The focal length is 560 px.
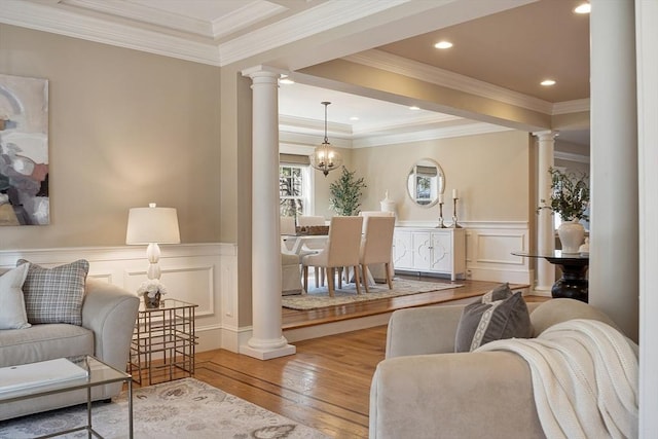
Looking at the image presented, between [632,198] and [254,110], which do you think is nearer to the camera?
[632,198]

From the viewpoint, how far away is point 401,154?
9711 millimetres

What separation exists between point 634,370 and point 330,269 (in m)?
5.38

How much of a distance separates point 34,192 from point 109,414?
1.63 metres

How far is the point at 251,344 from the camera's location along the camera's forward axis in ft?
14.8

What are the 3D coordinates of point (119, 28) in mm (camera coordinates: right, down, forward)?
(-1534, -1402, 4141)

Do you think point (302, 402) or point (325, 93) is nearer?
point (302, 402)

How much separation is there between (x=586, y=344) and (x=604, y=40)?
113 centimetres

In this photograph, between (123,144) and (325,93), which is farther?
(325,93)

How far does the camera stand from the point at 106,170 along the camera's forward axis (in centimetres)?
416

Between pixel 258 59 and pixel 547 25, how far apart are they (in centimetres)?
226

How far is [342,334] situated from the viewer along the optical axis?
17.4 feet

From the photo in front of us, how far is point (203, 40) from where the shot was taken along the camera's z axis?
451 centimetres

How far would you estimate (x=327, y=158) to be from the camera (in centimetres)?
798

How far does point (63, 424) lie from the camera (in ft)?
9.86

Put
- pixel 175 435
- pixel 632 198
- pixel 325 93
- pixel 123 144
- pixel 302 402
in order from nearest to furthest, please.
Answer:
1. pixel 632 198
2. pixel 175 435
3. pixel 302 402
4. pixel 123 144
5. pixel 325 93

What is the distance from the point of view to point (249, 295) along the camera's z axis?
467cm

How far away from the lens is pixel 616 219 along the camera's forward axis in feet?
6.63

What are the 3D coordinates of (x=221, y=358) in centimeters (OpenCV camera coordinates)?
(-85, 109, 445)

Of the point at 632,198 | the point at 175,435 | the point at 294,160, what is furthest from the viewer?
the point at 294,160

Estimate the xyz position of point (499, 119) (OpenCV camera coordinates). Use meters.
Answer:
(2.05, -1.20, 6.79)

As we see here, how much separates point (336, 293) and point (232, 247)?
2.68 meters

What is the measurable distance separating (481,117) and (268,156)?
10.4 ft
